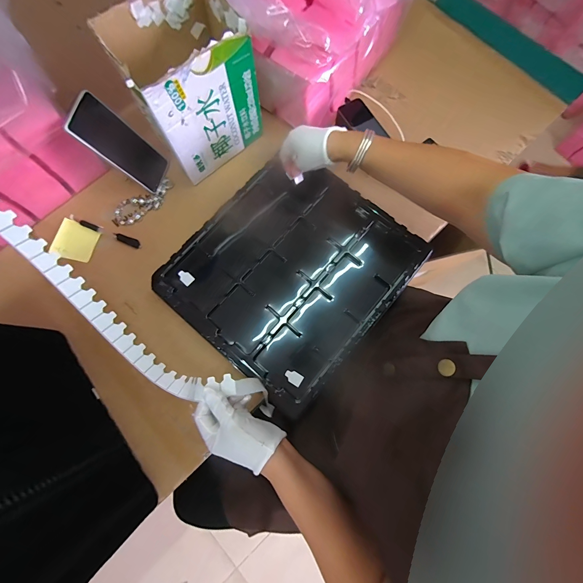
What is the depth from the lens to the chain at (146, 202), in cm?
56.0
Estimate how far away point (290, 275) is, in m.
0.50
